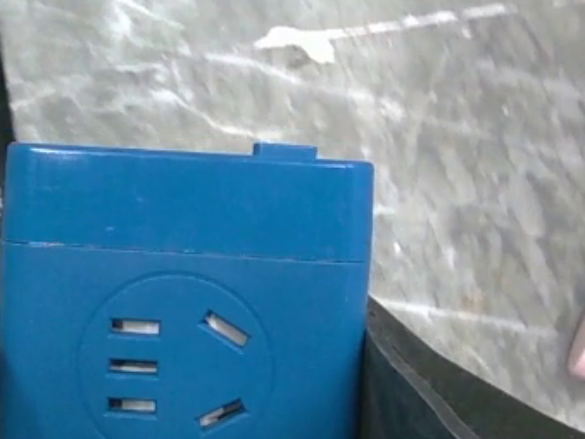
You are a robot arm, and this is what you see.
1. Which one is closer to the lens, the spot at [144, 185] or the spot at [394, 280], in this image?
(1) the spot at [394, 280]
(2) the spot at [144, 185]
(2) the spot at [144, 185]
2. Depth reading at the spot at [551, 318]?
(1) 332 mm
(2) 235 mm
(3) 166 mm
(4) 471 mm
(1) 332 mm
3. Can you tell how far the spot at [492, 365] is from the camera?
(1) 573 mm
(2) 327 mm
(2) 327 mm
4. Estimate how far from the lens the spot at [496, 173] is.
(1) 329 mm
(2) 864 mm
(3) 1399 mm
(4) 533 mm
(1) 329 mm
5. The spot at [551, 318] is how far from the spot at [492, 365]?
(1) 15 mm
(2) 10 mm
(3) 33 mm
(4) 22 mm
(3) 33 mm
6. Can you estimate how far the spot at [106, 343] is from the spot at [496, 173]?
(1) 53 mm
(2) 114 mm
(3) 24 mm
(4) 246 mm
(4) 246 mm
